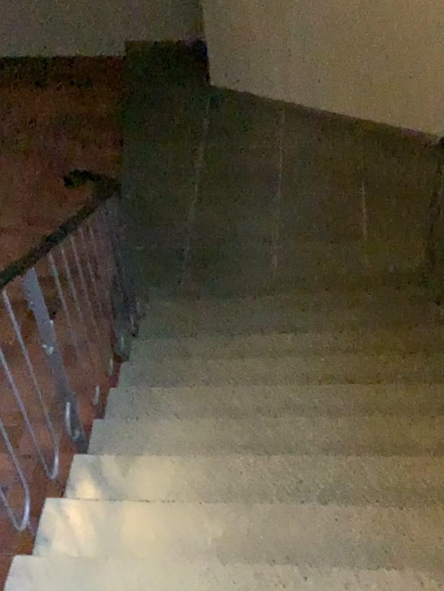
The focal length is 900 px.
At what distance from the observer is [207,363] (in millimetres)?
4169

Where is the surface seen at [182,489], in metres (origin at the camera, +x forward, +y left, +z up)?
(3.02, 0.14, -0.66)

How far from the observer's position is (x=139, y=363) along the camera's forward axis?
4.20m

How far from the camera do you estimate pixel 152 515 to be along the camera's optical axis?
2850 millimetres

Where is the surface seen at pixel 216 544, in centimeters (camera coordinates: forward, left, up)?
(264, 2, -74)

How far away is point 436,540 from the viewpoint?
2.60 metres

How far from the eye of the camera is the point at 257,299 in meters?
4.95

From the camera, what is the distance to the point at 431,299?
4771 mm

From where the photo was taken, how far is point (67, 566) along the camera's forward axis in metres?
2.58

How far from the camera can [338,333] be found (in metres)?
4.44

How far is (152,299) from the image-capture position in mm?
4989

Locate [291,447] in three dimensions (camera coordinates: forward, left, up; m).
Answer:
(3.28, -0.26, -0.56)
